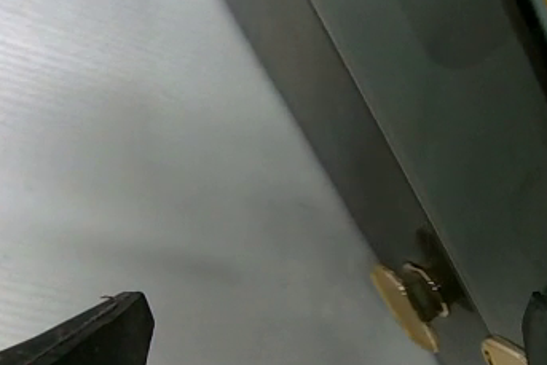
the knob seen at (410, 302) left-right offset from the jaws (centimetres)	right by 3
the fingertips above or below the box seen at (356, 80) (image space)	below
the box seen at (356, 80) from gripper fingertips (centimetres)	6
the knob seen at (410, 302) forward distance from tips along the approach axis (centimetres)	4
